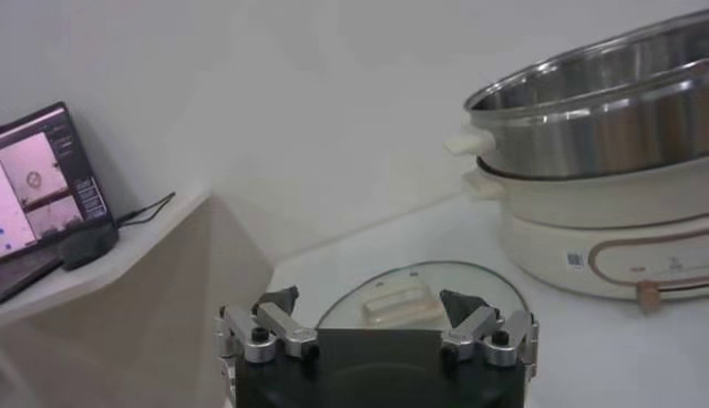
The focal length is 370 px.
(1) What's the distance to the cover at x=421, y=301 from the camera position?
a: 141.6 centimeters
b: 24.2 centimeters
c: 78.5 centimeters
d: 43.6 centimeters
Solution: d
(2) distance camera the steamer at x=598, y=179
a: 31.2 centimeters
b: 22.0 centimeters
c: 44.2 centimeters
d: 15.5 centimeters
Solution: a
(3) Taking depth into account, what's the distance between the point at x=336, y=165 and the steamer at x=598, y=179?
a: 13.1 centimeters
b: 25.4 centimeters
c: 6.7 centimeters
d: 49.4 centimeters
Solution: d
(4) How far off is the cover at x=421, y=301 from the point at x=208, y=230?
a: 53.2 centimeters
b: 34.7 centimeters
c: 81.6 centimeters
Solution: a
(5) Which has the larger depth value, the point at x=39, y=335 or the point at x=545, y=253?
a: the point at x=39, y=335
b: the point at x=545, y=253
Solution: a
